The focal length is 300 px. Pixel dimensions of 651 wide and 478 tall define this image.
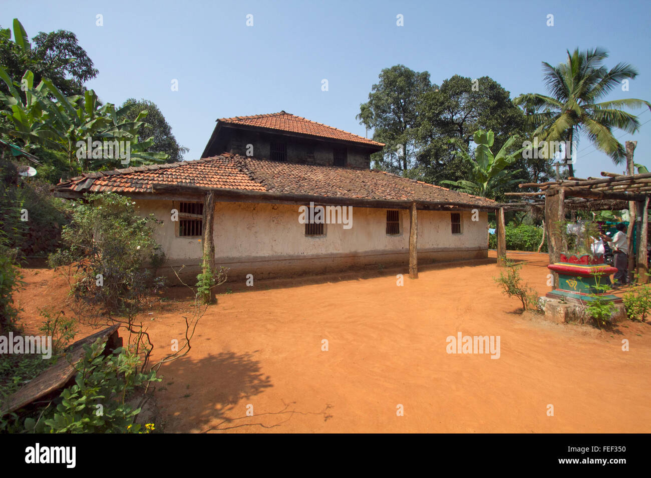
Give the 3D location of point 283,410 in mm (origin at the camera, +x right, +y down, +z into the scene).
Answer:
(-479, 1946, 3426)

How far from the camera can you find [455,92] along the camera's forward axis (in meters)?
26.2

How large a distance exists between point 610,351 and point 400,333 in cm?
338

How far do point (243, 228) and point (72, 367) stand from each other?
302 inches

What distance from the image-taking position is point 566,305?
6.08 metres

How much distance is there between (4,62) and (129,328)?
88.3ft

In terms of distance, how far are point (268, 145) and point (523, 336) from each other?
13256 millimetres

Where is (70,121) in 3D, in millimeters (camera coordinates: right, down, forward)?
(-10023, -4642, 11922)

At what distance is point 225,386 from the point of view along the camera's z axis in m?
3.96

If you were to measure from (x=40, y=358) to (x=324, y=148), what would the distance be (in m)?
15.2

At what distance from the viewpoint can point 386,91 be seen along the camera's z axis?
3005cm

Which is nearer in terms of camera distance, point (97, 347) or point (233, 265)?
point (97, 347)

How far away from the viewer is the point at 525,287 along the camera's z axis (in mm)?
7285

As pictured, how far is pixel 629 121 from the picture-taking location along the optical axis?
54.4 feet

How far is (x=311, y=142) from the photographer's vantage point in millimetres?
16297

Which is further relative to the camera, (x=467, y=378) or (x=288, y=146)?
(x=288, y=146)

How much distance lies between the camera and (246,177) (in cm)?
1073

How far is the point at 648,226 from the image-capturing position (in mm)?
12023

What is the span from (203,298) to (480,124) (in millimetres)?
26728

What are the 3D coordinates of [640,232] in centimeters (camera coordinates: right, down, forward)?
(1026, -22, 988)
